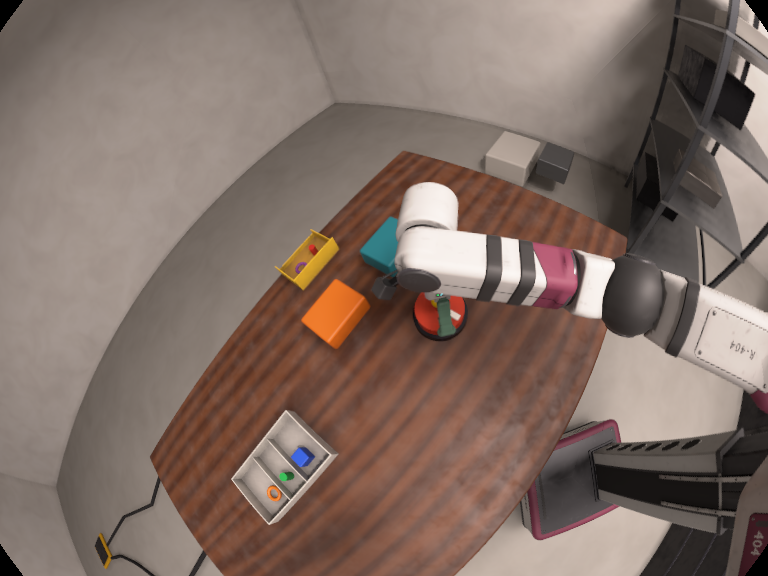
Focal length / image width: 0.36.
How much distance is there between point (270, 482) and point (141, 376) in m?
2.201

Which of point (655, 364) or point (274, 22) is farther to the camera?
point (274, 22)

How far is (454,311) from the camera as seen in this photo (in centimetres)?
50.8

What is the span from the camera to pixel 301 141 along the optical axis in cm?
265.6

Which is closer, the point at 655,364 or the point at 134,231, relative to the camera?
the point at 655,364

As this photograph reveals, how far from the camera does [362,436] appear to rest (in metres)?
0.469

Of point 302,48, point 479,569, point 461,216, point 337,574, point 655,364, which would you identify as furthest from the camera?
point 302,48

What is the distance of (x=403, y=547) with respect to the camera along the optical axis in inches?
13.53

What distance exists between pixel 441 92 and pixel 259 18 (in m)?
2.084

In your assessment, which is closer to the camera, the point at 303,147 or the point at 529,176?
the point at 529,176

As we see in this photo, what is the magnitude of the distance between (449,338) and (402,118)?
262.1 centimetres

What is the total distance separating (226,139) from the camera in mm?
2274

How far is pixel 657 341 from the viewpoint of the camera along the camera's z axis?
0.569ft

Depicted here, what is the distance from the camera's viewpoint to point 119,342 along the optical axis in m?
1.923

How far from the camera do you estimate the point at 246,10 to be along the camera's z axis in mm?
1516

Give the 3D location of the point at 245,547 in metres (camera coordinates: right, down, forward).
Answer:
(-0.309, 0.578, 0.370)

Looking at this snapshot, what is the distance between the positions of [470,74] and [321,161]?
60.94 inches

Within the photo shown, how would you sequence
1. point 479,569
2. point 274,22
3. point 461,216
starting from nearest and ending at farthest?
point 461,216 < point 479,569 < point 274,22

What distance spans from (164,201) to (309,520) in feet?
9.572

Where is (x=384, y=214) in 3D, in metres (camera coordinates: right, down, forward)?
(0.001, -0.196, 0.724)

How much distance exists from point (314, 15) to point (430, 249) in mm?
3423

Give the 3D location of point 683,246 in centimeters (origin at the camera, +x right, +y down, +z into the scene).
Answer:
(174.1, -24.1, 92.4)

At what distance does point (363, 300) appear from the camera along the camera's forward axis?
0.558m
